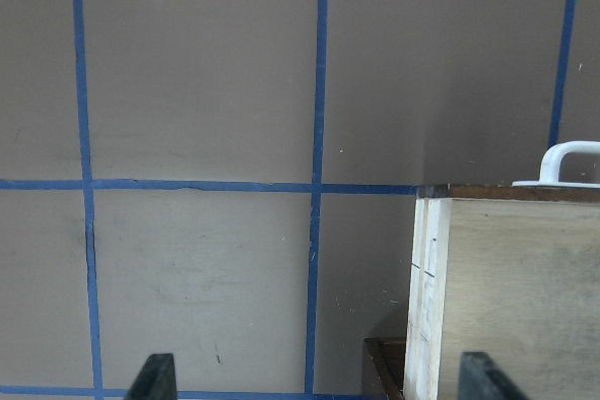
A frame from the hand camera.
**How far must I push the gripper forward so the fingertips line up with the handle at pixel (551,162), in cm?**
27.2 centimeters.

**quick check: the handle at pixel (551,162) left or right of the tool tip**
right

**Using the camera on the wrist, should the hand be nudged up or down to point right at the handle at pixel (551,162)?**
Direction: up.

